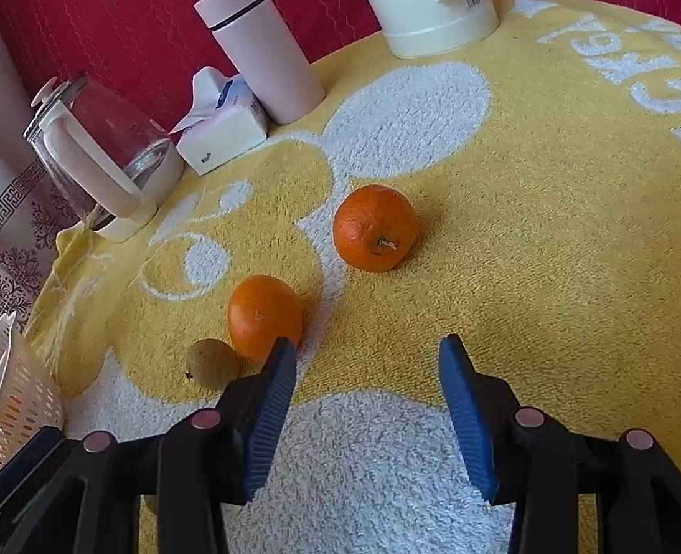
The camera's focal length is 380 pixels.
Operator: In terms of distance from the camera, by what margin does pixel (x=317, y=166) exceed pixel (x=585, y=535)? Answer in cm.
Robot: 18.7 cm
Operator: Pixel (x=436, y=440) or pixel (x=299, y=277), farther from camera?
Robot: Pixel (x=299, y=277)
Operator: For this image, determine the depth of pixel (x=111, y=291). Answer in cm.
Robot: 32.0 cm
